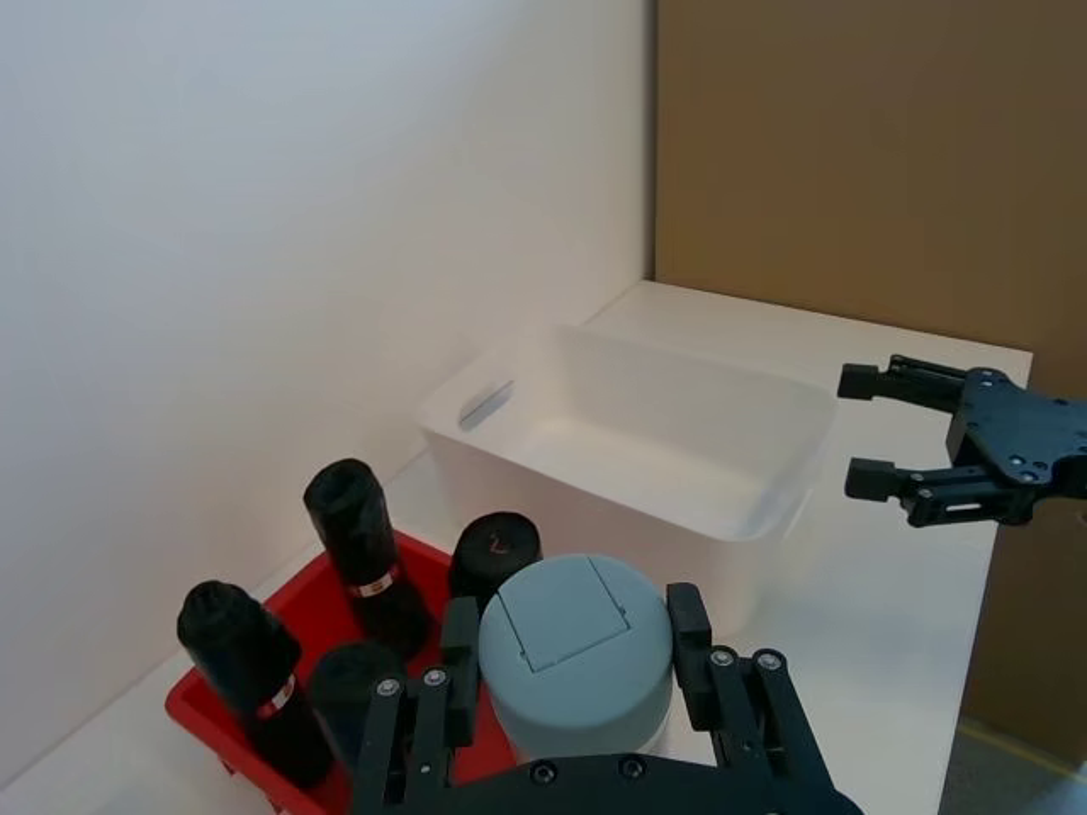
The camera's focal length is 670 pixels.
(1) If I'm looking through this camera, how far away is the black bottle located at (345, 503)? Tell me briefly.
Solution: About 0.387 metres.
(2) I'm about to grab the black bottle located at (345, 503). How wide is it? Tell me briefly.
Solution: I'd estimate 0.036 metres.
